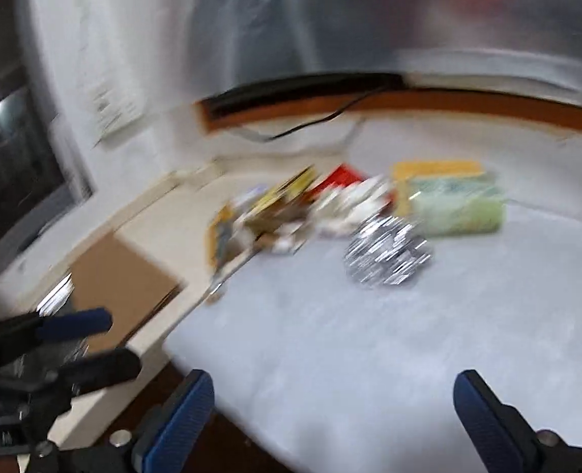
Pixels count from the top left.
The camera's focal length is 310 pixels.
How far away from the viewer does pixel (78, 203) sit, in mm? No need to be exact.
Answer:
700 mm
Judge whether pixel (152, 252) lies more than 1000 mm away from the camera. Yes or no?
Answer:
No
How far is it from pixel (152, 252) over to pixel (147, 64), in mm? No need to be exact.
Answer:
427 mm
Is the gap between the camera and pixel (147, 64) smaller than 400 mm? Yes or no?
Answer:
No
